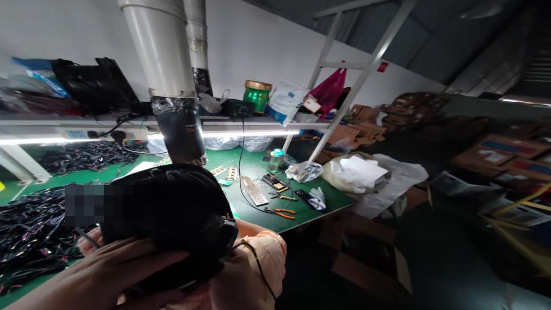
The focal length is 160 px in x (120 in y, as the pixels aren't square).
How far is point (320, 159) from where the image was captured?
2.521 m

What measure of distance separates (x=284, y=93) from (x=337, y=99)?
388 mm

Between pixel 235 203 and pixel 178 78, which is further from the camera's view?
pixel 235 203

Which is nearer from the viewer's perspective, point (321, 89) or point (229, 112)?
point (229, 112)

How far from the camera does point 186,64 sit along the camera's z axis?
38.4cm

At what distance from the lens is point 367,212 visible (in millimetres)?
1474

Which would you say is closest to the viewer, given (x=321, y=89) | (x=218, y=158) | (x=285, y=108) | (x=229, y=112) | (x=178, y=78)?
(x=178, y=78)

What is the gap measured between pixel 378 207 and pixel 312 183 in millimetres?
802

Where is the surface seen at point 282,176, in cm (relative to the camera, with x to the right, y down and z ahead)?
(5.0, 20.3, 111.6)

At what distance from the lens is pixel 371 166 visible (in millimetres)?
942

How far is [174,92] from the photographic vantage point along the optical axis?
38.8 cm

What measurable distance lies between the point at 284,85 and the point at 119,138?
700mm

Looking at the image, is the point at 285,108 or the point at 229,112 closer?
the point at 229,112

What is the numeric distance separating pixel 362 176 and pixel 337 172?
0.620ft

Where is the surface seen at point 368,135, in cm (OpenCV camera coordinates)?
(220.8, -59.3, 405.9)

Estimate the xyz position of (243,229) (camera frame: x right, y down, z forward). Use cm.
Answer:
(-11.4, 34.9, 51.9)

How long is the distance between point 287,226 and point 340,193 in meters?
0.557

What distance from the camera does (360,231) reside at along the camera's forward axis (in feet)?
4.927

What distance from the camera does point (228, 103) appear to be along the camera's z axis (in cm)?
65.7

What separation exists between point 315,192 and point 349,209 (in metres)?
1.047

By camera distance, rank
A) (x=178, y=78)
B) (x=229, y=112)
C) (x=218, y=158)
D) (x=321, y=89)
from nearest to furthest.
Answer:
1. (x=178, y=78)
2. (x=229, y=112)
3. (x=321, y=89)
4. (x=218, y=158)

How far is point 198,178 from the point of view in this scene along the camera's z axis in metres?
0.239

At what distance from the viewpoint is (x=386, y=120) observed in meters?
6.411
